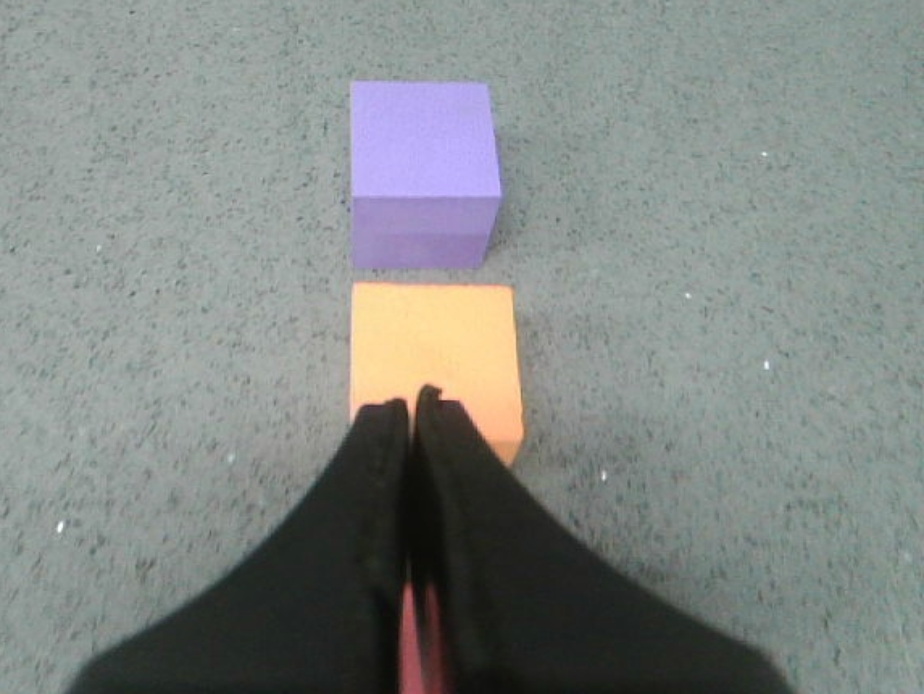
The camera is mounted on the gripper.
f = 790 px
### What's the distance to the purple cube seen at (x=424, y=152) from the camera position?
0.321 m from the camera.

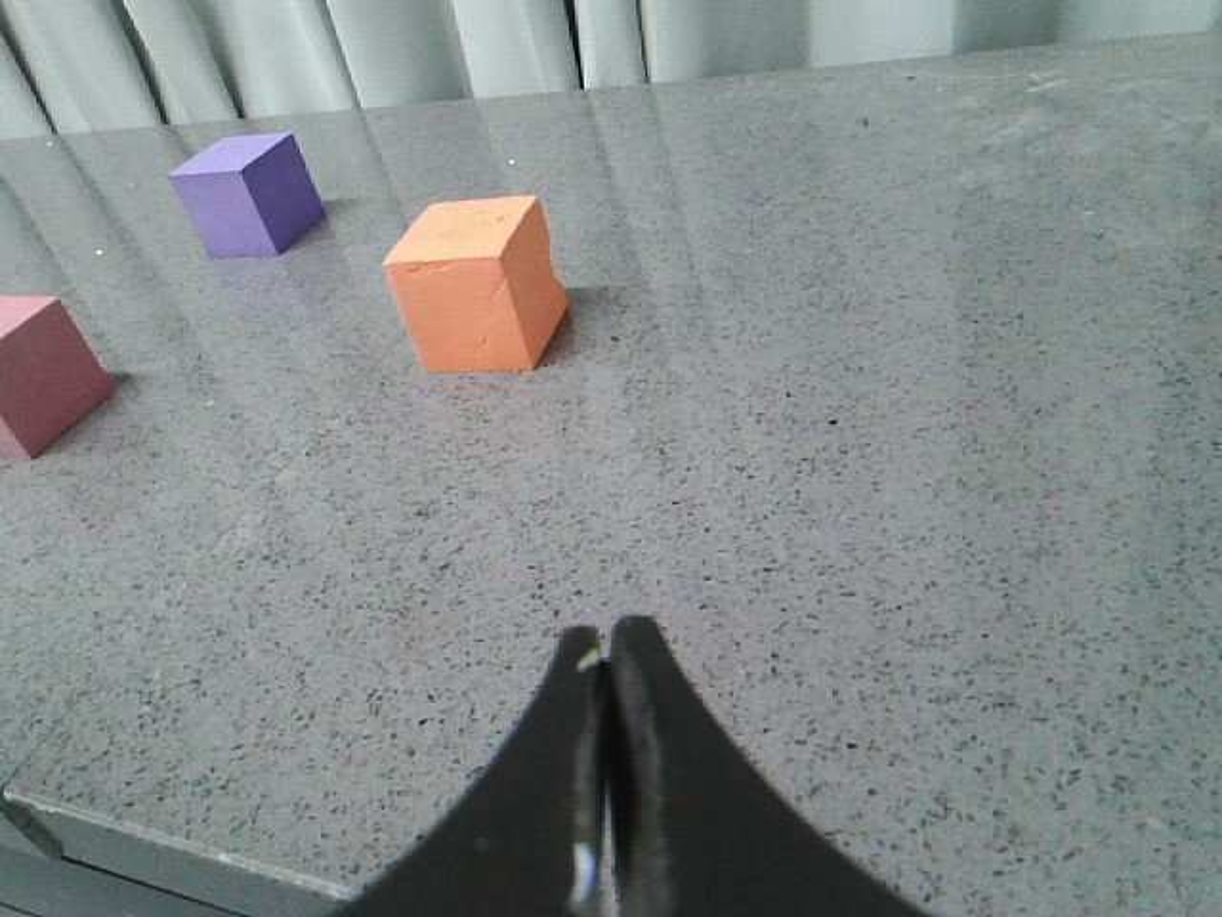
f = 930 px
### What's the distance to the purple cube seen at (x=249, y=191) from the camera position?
0.611 m from the camera.

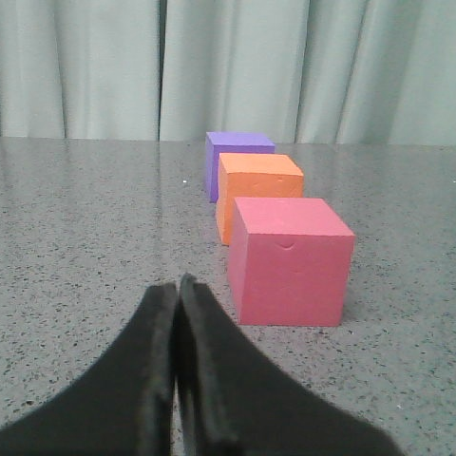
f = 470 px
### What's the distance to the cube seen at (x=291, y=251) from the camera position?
0.261 m from the camera.

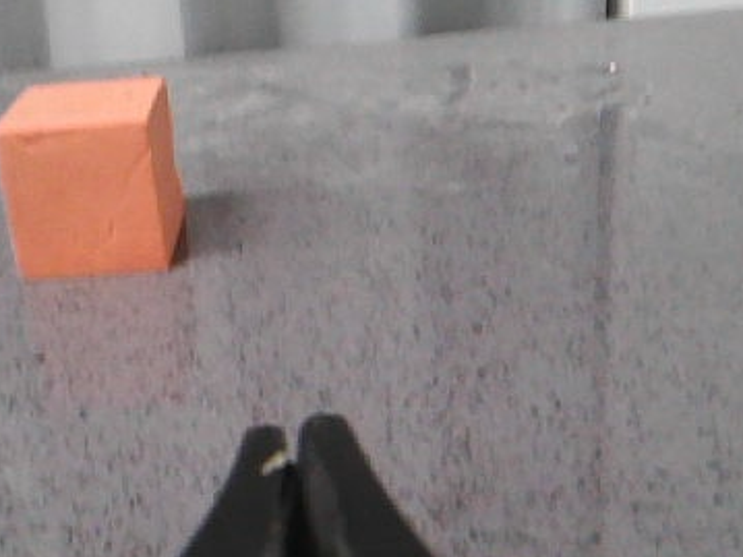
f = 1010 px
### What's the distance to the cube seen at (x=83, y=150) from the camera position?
0.370 m from the camera.

